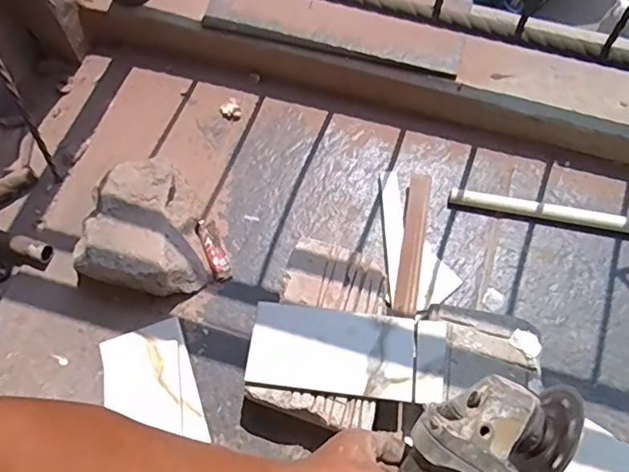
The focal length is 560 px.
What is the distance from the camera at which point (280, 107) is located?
2.764ft

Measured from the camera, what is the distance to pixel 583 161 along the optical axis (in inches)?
30.90

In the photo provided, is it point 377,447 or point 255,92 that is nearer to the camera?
point 377,447

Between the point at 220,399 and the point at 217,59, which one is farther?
the point at 217,59

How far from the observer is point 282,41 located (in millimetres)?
810

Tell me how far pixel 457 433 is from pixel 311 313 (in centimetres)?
25.0

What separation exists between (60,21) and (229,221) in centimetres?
38.5

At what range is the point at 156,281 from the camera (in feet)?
2.231

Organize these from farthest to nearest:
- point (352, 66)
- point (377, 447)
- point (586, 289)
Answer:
1. point (352, 66)
2. point (586, 289)
3. point (377, 447)

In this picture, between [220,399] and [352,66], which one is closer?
[220,399]

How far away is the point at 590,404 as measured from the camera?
67.1cm

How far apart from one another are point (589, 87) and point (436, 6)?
253mm

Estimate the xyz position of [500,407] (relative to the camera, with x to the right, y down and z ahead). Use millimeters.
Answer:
(142, 131, 424)

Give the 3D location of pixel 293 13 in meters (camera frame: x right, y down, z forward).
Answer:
(-0.031, -0.327, 0.818)

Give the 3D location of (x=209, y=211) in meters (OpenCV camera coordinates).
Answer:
(-0.147, -0.034, 0.779)

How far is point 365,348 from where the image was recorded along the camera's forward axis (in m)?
0.617

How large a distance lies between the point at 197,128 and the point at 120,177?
16.4cm

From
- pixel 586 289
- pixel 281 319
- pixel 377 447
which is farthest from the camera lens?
pixel 586 289

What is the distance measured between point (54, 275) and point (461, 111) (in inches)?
23.85

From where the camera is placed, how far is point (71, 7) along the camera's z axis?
81.6 cm

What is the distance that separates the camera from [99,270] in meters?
0.683

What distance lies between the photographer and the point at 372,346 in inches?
24.34

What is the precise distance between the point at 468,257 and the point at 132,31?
0.578m
